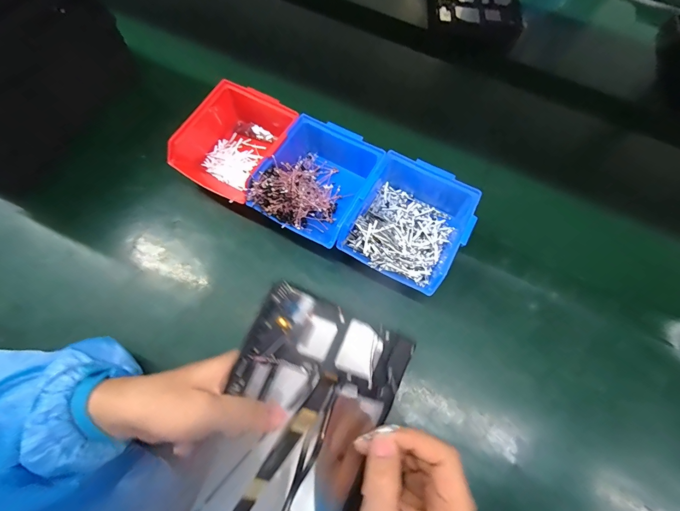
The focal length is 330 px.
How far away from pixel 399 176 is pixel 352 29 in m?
0.377

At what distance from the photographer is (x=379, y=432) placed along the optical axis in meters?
0.246

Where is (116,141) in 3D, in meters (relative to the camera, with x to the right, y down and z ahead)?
(-0.333, -0.169, 0.487)

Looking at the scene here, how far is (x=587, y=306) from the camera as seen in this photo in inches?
15.49

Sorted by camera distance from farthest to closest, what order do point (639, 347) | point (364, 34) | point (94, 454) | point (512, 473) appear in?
1. point (364, 34)
2. point (639, 347)
3. point (512, 473)
4. point (94, 454)

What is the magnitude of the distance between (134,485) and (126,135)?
18.10 inches

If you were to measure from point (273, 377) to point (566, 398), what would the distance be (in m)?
0.317

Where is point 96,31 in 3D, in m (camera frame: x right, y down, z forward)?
(-0.295, -0.271, 0.396)

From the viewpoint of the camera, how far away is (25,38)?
348mm

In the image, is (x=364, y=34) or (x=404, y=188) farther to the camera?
(x=364, y=34)

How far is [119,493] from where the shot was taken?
345mm

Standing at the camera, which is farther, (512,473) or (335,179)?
(335,179)

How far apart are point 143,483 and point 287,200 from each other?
352 mm

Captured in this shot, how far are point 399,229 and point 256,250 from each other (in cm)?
18.0

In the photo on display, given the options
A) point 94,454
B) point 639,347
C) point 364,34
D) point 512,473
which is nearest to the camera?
point 94,454

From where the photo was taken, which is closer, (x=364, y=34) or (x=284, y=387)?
(x=284, y=387)

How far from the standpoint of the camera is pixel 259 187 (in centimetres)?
38.1

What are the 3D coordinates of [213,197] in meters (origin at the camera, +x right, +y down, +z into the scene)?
(-0.168, -0.077, 0.434)

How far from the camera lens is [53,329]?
1.231 ft

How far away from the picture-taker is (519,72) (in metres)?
0.612

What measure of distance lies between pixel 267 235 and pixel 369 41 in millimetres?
472

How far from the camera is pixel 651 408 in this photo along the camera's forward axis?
361mm

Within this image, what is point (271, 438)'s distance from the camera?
0.883ft
